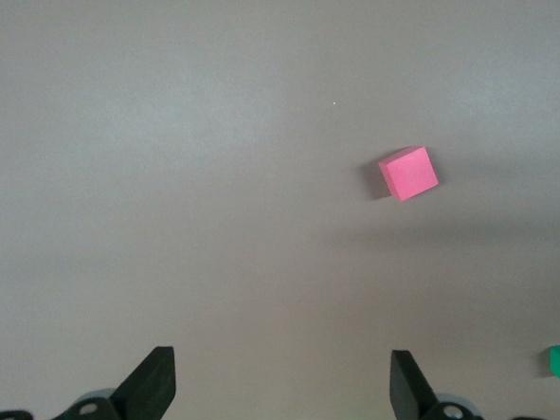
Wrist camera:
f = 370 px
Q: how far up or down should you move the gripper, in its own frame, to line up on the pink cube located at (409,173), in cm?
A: Up 11.4 cm
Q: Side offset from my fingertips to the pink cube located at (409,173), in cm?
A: Right 15.8 cm
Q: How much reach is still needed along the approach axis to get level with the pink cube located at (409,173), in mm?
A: 372 mm
